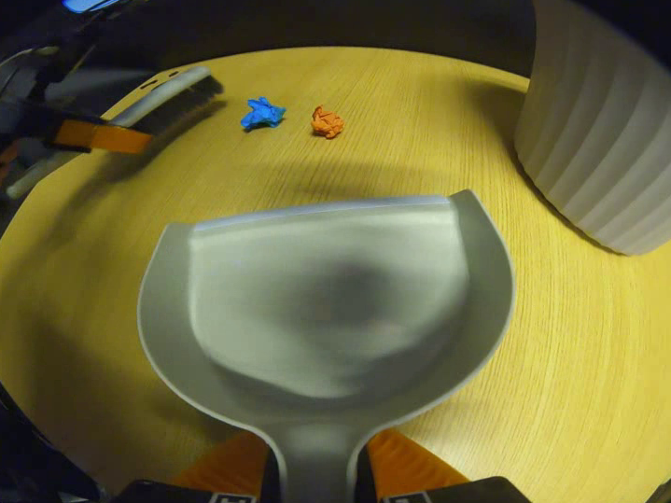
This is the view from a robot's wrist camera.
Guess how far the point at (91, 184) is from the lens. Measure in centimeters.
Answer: 28.1 cm
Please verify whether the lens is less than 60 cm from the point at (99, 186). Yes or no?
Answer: yes
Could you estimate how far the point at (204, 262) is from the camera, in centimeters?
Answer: 17.9 cm
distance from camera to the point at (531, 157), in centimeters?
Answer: 19.1 cm
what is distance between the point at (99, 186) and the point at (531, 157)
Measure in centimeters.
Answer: 45.0 cm
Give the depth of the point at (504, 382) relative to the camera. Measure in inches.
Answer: 5.4 in
